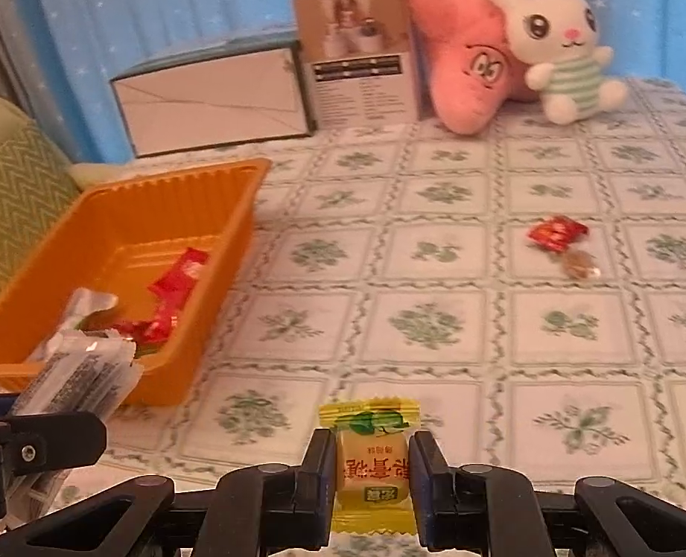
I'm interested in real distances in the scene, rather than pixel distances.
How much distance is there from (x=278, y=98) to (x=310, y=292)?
34.0 cm

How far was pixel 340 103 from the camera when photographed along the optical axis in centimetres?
69.1

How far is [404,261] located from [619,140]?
31.8 centimetres

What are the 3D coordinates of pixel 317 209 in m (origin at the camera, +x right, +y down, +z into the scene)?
(-0.025, -0.067, 0.541)

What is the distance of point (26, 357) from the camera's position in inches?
16.48

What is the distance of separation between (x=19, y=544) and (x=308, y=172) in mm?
577

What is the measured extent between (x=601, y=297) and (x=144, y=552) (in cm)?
37.6

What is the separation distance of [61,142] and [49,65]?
23.5 cm

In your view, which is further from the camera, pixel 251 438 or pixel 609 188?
pixel 609 188

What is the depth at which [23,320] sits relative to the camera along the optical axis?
427 millimetres

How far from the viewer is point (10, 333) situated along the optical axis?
409 millimetres

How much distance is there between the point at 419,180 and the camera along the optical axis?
55.0 cm

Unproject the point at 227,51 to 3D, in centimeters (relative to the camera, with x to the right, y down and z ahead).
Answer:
(-15.0, -29.4, 66.8)

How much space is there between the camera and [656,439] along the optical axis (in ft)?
0.895

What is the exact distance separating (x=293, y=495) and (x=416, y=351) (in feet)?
0.928

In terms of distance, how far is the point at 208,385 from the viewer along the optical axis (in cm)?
38.3

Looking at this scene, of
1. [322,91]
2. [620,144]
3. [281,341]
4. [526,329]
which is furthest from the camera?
[322,91]

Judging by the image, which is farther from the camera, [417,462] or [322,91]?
[322,91]

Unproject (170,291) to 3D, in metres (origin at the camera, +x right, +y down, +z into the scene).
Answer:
(-0.148, 0.010, 0.462)

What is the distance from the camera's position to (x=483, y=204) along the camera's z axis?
0.493 m

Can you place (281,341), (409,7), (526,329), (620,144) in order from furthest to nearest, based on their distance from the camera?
1. (409,7)
2. (620,144)
3. (281,341)
4. (526,329)

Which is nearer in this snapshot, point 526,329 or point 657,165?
point 526,329

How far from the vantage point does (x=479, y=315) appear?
38.5 cm
